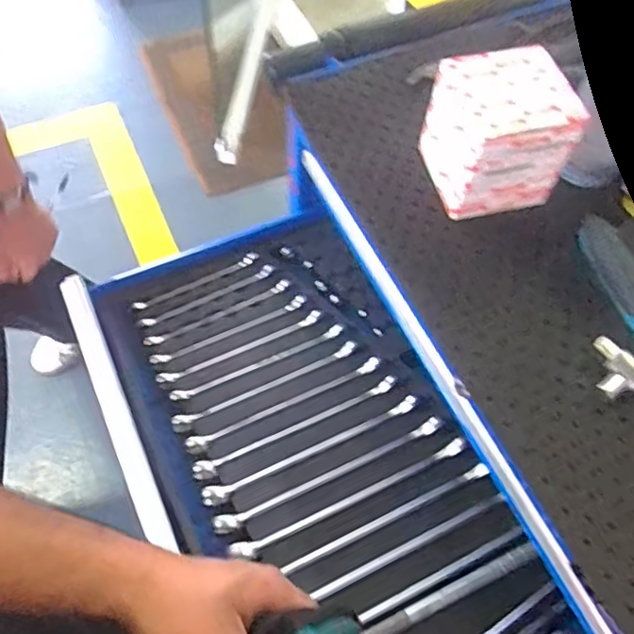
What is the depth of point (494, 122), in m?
0.46
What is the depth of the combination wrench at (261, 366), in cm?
60.6
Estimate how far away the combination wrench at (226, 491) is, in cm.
57.3
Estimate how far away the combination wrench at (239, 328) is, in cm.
63.3
